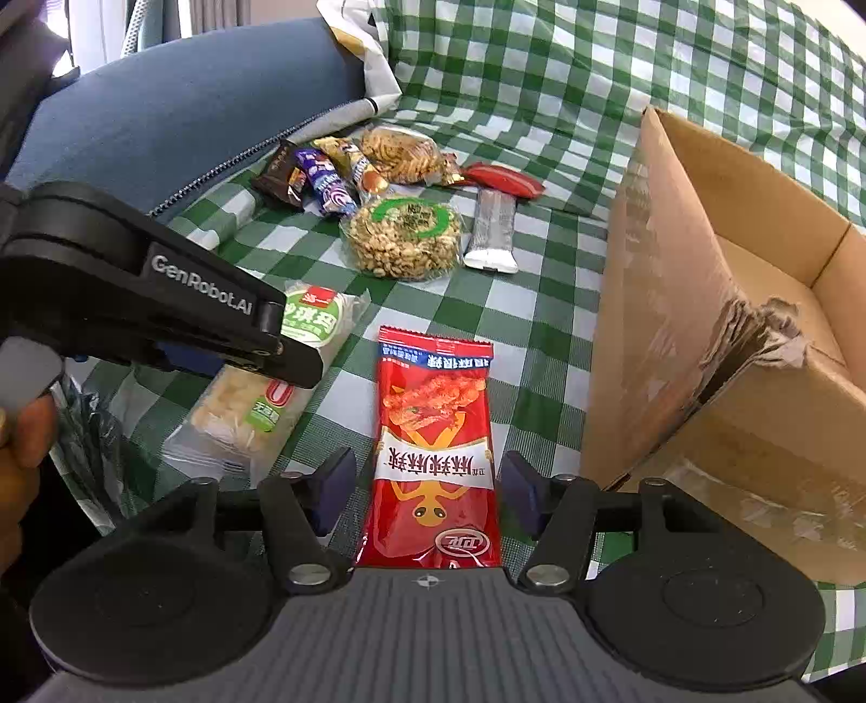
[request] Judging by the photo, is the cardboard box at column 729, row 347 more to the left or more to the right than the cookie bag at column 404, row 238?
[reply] right
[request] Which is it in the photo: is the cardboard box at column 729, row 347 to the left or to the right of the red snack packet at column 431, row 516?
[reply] right
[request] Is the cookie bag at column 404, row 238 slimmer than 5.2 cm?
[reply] no
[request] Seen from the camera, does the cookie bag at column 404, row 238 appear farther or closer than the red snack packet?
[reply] farther
